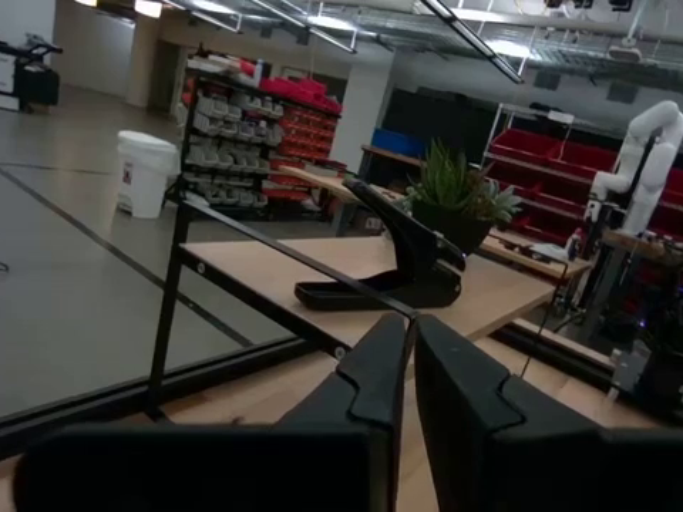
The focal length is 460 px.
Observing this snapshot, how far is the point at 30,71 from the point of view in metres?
4.348

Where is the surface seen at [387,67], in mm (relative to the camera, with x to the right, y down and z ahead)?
(458, -1844, 4492)

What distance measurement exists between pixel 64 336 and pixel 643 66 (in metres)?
4.640

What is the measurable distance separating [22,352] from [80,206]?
71.21 inches

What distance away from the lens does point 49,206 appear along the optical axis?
301.9 centimetres

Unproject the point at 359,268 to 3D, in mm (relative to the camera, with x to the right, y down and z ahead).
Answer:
(16, 11, 403)

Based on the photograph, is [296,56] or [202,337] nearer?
[202,337]

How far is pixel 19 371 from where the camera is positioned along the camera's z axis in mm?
1510

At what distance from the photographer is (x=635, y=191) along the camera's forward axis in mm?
2123

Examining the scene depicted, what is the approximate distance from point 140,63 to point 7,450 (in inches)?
193.27

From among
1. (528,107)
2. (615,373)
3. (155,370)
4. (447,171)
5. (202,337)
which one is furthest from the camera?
(528,107)

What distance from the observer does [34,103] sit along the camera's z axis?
4446 mm

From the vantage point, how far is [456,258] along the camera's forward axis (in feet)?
1.194

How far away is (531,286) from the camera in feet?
1.773

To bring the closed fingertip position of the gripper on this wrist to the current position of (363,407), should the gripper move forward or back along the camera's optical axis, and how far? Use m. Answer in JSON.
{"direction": "back", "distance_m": 0.046}

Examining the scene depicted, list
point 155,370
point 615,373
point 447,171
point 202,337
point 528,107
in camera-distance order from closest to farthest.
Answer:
point 155,370 → point 447,171 → point 615,373 → point 202,337 → point 528,107

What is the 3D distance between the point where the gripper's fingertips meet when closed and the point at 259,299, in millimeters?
201

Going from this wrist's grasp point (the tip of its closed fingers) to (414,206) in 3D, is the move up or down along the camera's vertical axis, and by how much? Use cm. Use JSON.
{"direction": "up", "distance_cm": 8.0}

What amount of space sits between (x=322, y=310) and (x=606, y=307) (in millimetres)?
2455

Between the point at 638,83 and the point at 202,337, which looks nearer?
the point at 202,337

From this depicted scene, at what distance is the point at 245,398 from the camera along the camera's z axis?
0.440 m

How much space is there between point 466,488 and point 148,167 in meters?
3.393

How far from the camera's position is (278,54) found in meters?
4.460

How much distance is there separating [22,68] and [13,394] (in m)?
4.027

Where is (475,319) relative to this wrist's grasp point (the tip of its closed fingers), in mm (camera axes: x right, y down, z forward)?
(92, 31, 259)

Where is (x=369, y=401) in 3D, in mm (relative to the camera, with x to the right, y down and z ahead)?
(4, 20, 64)

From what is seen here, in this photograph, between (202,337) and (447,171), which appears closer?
(447,171)
